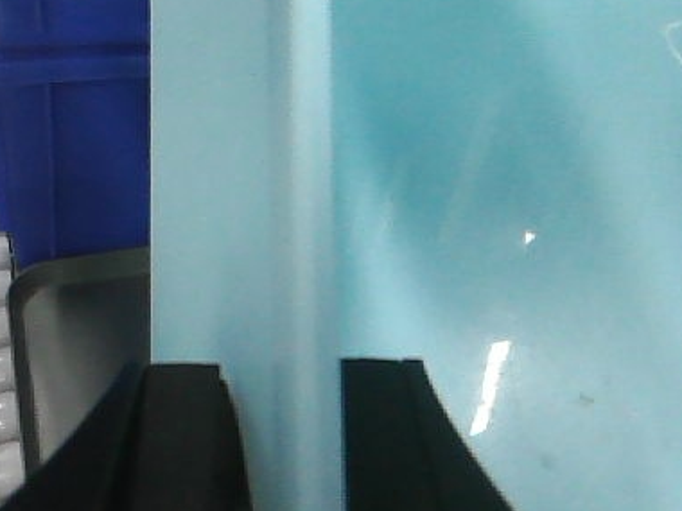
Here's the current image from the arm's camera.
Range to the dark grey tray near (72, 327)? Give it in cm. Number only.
56.8
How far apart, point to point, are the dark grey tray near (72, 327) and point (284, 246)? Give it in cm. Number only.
48.7
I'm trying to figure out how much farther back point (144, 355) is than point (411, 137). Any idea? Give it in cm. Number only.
32.3
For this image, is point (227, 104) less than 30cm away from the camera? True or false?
true
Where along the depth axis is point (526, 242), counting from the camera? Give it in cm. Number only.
23.1
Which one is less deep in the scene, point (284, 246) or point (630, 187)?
point (284, 246)
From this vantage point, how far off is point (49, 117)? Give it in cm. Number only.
51.8
